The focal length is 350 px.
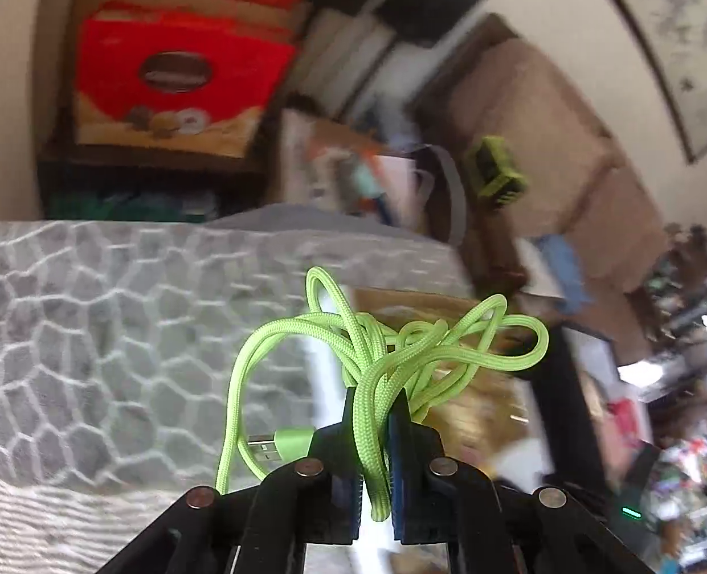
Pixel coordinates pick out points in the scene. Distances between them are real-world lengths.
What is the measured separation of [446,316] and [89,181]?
58.7 cm

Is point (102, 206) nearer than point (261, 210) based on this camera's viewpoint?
No

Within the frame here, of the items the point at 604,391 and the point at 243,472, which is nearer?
the point at 243,472

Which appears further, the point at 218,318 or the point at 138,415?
the point at 218,318

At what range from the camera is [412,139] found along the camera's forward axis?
85.5 centimetres

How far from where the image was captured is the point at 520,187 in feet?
1.976

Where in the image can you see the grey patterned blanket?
(64, 341)

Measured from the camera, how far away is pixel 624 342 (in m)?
1.337

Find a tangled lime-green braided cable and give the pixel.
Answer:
(377, 353)

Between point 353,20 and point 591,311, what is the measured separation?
1338 mm

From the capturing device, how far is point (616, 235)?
128.4 cm

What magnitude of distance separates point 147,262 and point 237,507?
0.718 ft

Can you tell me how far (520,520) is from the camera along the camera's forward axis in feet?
0.192

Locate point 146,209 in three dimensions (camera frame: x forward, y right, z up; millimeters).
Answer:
(559, -383, 147)

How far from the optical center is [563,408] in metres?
0.350

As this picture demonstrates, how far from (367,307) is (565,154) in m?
1.015

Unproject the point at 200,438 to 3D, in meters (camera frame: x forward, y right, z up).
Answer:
(0.193, -0.098, -0.093)

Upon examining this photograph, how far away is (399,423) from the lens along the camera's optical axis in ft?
0.313

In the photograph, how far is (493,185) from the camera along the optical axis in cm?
62.2
